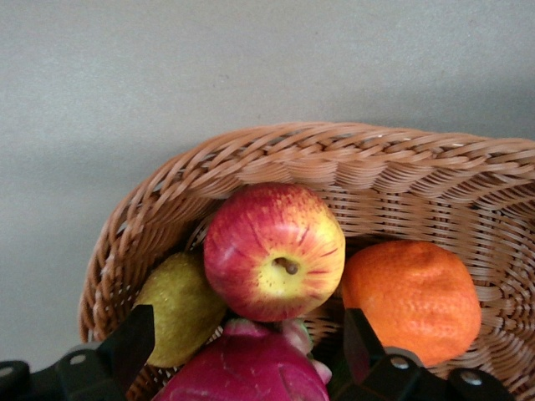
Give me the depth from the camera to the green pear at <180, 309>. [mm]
About 171 millimeters from the camera.
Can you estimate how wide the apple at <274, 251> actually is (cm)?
Around 6.8 centimeters across.
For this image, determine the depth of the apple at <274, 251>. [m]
Roughly 0.146 meters from the viewpoint.
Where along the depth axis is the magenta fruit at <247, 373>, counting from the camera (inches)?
Somewhere near 6.4 inches.
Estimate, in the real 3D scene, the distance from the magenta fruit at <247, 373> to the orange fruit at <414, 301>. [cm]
Close to 9.2 centimeters.
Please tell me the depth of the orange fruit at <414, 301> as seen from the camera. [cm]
Looks like 16.4 centimeters.
